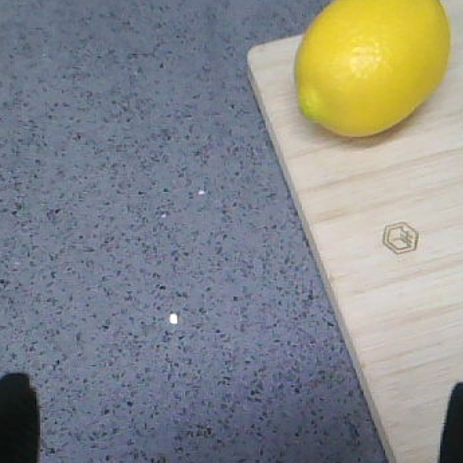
Does the lemon at (373,54) appear on the right-hand side relative to the gripper? Yes.
Should the arm shift up or down, in the image from its camera, to be aimed at the lemon at (373,54)? up
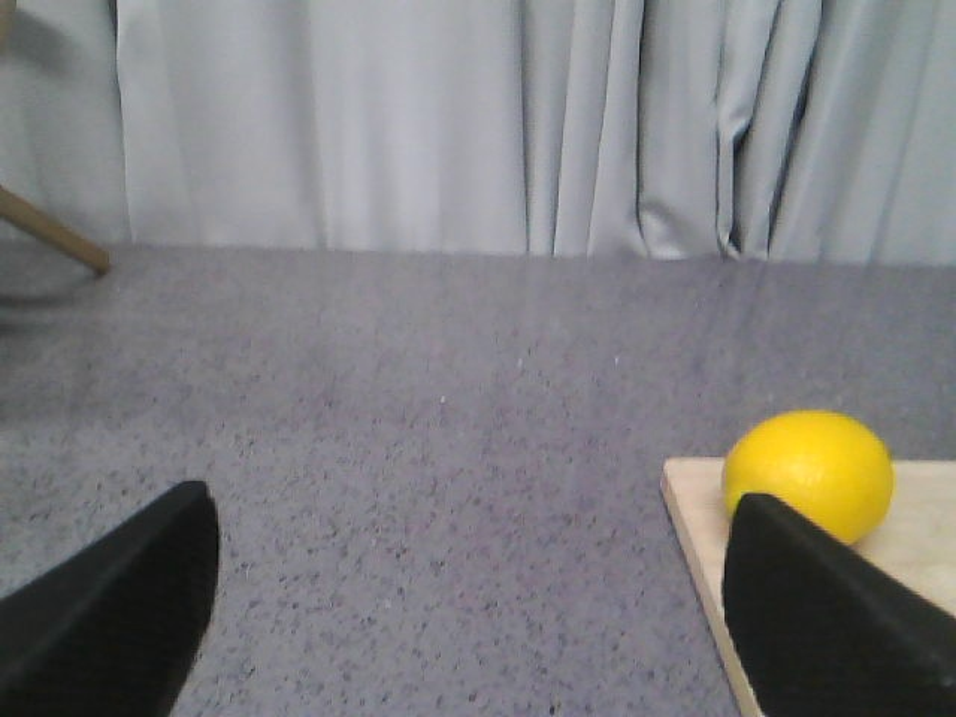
Does the lemon at (822,462) appear on the right-hand side relative to the gripper? Yes.
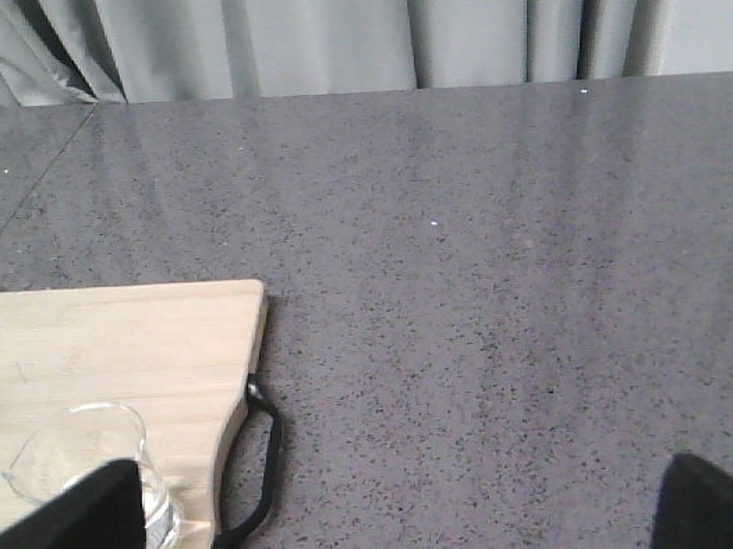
Does the black loop handle at (226,544) appear on the right-hand side relative to the gripper? No.
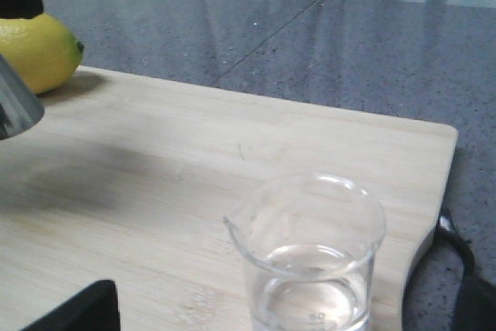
Does the lemon at (39,45) appear on the right-hand side relative to the gripper? No.
